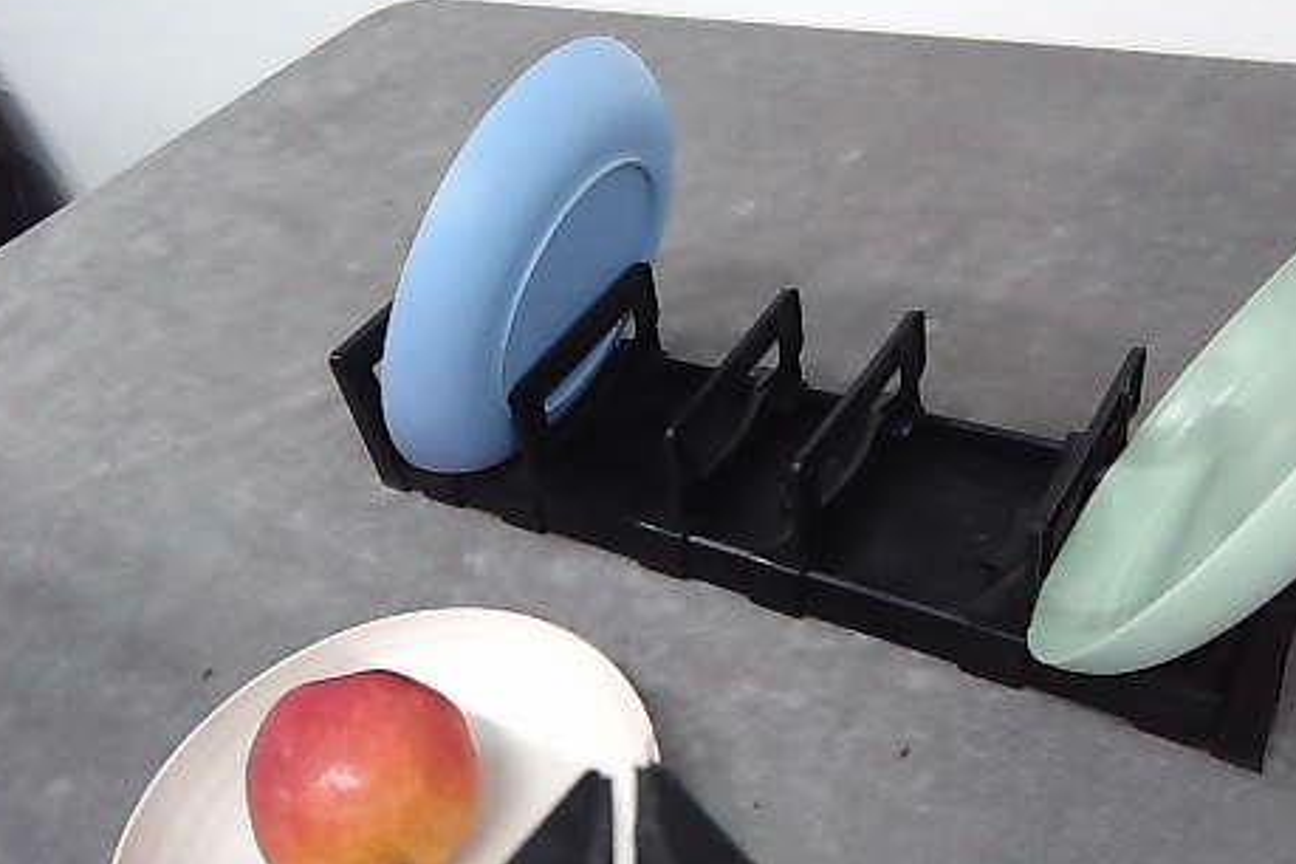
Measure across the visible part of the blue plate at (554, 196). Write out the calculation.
Actual span: about 18.3 cm
Edge pixels: (390, 437), (648, 73)
Span in the image = sqrt((648 - 390)^2 + (437 - 73)^2) = 446 px
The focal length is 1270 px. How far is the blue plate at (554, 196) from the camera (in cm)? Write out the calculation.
Distance from the camera = focal length * actual span / span in the image = 1270 * 18.3 / 446 = 52.1 cm
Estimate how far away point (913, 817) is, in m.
0.433
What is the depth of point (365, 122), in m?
0.951
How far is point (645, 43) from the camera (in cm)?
94.7
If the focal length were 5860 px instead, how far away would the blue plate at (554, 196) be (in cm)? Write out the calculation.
Distance from the camera = focal length * actual span / span in the image = 5860 * 18.3 / 446 = 240.4 cm
